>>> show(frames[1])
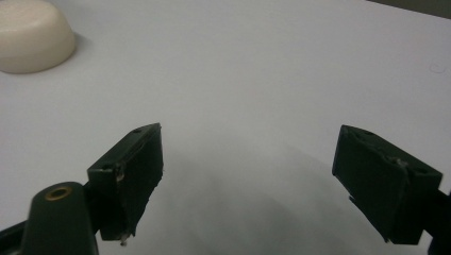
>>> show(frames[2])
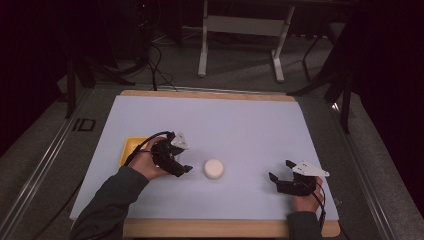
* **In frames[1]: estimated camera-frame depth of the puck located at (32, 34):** 169 mm.
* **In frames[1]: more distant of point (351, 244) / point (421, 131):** Point (421, 131).
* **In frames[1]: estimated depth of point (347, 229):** 121 mm.
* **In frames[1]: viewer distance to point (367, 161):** 76 mm.
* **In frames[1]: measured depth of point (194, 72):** 202 mm.
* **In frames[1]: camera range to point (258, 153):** 149 mm.
